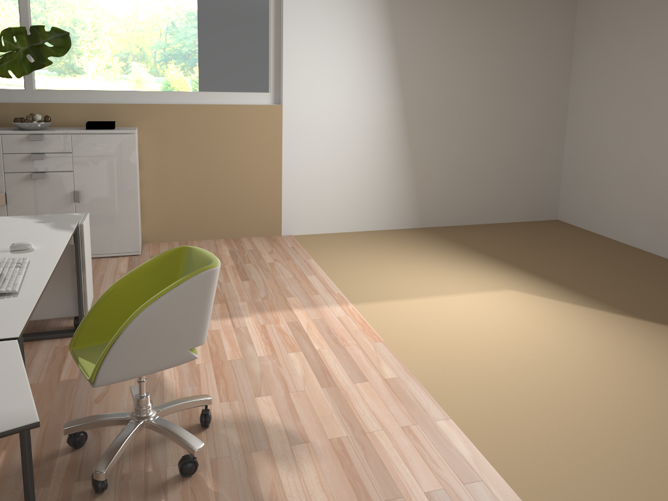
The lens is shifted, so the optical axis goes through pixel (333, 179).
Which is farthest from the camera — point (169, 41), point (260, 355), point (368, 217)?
point (368, 217)

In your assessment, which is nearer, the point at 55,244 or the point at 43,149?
the point at 55,244

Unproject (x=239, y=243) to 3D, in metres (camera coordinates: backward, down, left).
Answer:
(-5.45, 0.61, 0.90)

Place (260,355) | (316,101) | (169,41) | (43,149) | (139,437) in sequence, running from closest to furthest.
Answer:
(139,437)
(260,355)
(43,149)
(169,41)
(316,101)

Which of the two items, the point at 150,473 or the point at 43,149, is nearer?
the point at 150,473

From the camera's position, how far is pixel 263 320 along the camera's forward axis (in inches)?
147

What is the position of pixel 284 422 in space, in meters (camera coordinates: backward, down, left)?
(-2.63, 1.11, 0.23)

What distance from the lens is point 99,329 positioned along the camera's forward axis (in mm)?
2396

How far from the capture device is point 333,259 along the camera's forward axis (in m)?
5.06

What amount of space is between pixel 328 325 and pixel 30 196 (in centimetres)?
275

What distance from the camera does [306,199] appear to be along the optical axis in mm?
5783

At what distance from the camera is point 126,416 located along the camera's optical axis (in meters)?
2.39

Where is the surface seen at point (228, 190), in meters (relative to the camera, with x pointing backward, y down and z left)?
(-5.53, 0.10, 1.02)

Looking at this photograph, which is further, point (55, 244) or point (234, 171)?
point (234, 171)

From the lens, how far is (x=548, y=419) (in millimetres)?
2708

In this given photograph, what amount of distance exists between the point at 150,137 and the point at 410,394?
3.45 m

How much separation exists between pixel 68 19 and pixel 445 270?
3.89 metres

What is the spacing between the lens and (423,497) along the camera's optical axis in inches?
85.7

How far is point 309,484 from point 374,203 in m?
3.93

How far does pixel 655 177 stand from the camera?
5.39 meters

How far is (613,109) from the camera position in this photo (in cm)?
586

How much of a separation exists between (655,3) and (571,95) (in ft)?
4.43

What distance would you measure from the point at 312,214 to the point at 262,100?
124cm
